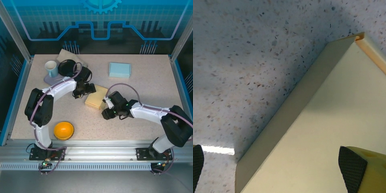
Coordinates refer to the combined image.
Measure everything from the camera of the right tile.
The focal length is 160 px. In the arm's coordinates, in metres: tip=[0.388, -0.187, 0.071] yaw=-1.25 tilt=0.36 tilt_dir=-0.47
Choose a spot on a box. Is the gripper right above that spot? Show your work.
Box: pixel (329, 132)
Where the gripper would land: (255, 119)
Error right in the picture ≈ 0.051 m
Error up in the picture ≈ 0.000 m
Picture right, in the arm's axes = (cos(yaw), sin(yaw)) = (cos(-1.25), sin(-1.25)) = (0.315, -0.949)
Picture up, in the arm's axes = (-sin(yaw), cos(yaw)) = (0.949, 0.315)
Move = error right × picture right + error up × picture up = 0.051 × (0.315, -0.949) + 0.000 × (0.949, 0.315) = (0.016, -0.048) m
Target = tip + move = (0.388, -0.187) + (0.016, -0.048) = (0.404, -0.235) m
Length of the move = √(0.016² + (-0.048)²) = 0.051 m
Lined up (within 0.02 m)? 0.051 ≥ 0.02, so no
